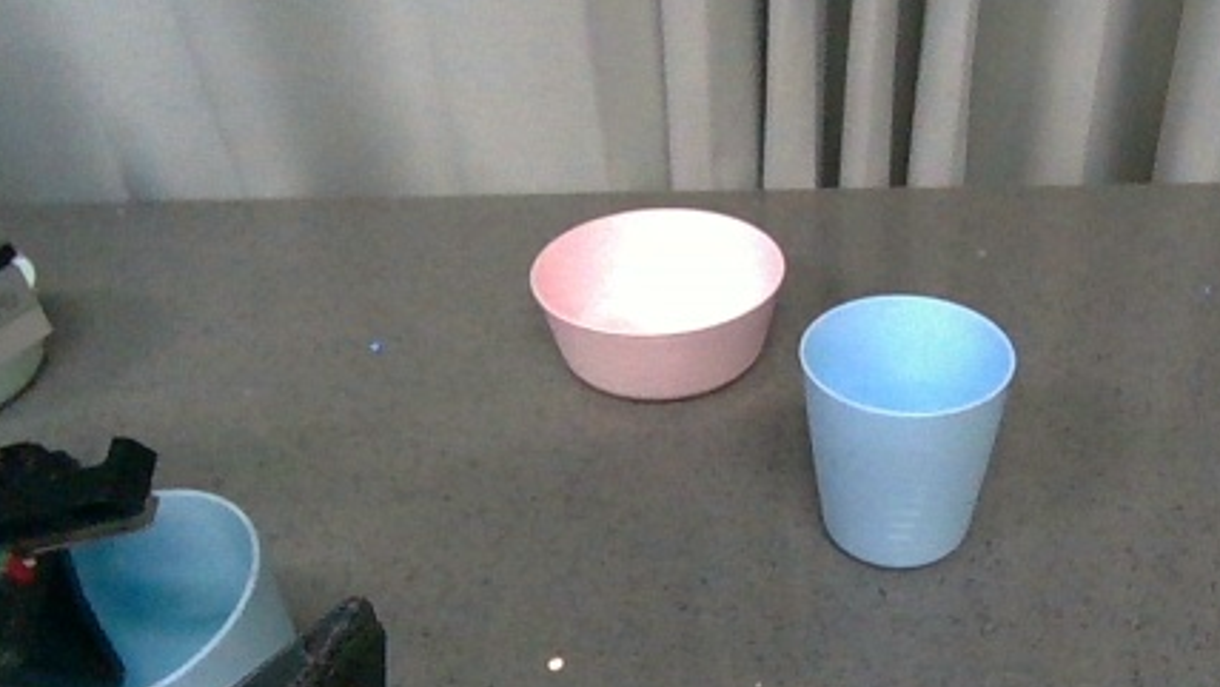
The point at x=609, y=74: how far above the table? ~0.079 meters
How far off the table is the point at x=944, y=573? ~0.000 meters
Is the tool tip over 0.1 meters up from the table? yes
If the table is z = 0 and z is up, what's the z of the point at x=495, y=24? ~0.110 meters
